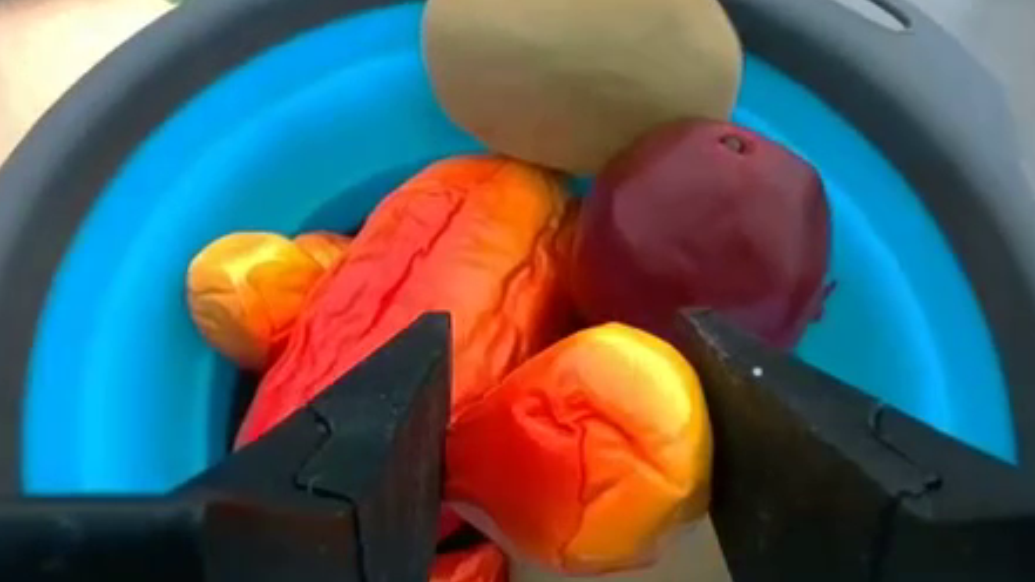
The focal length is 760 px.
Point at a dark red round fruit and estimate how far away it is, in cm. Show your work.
Location: (707, 231)
Edge pixels: (579, 211), (828, 243)
Span in pixels = sqrt((828 - 579)^2 + (243 - 211)^2) = 251 px
True span ≈ 4.3 cm
Depth = focal length * true span / span in pixels = 760 * 4.3 / 251 = 13.0 cm
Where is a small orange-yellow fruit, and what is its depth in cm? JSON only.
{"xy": [254, 282], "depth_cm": 16.0}
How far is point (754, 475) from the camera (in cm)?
8.0
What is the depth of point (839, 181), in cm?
17.8
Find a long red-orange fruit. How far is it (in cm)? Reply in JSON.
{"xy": [414, 292], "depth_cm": 15.2}
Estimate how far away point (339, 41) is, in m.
0.187
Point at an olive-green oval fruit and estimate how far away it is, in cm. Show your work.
Location: (580, 50)
Edge pixels: (426, 46), (740, 69)
Span in pixels = sqrt((740 - 426)^2 + (69 - 46)^2) = 315 px
True span ≈ 6.8 cm
Depth = focal length * true span / span in pixels = 760 * 6.8 / 315 = 16.4 cm
